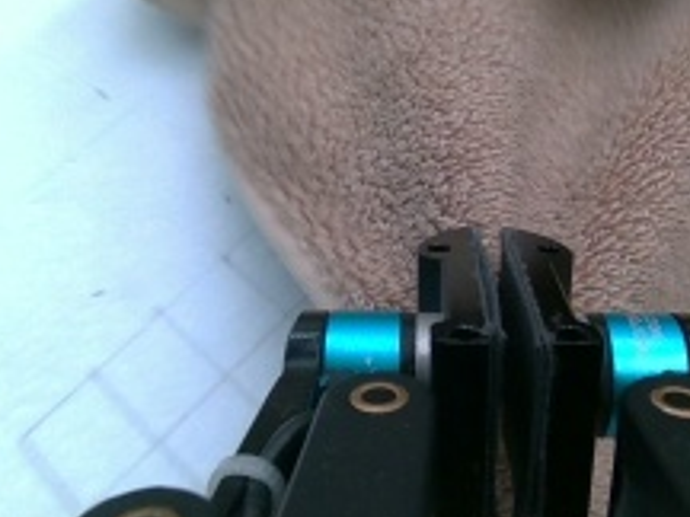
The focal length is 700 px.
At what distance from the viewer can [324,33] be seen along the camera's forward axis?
6.77 inches

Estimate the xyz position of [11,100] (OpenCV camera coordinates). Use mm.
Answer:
(-96, -46, 213)

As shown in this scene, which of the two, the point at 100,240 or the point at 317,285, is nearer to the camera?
the point at 317,285

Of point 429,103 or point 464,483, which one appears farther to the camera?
point 429,103

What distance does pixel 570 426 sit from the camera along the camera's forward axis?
7.9 cm

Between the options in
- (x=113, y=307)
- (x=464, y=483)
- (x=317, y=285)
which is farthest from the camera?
(x=113, y=307)

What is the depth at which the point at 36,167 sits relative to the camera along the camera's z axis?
7.81 inches

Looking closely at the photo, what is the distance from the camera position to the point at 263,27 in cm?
17.3

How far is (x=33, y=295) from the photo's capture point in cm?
17.8

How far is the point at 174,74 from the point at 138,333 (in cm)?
8.2

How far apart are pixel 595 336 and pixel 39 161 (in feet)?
0.553

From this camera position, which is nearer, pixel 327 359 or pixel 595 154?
pixel 327 359

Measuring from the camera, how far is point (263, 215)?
158 millimetres

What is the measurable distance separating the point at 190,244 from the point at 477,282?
0.102 m

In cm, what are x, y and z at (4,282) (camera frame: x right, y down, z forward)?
(-8.3, 0.6, 18.1)

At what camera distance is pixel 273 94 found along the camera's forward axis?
167 millimetres

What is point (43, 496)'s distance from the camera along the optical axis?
15.3 centimetres

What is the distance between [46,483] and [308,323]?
0.313 ft

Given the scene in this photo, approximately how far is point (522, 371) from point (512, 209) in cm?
7.3

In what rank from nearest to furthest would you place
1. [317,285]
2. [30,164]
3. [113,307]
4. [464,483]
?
[464,483] → [317,285] → [113,307] → [30,164]

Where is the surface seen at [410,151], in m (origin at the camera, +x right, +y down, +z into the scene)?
(0.015, -0.024, 0.155)

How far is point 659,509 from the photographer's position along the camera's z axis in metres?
0.062

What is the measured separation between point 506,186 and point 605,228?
0.080ft
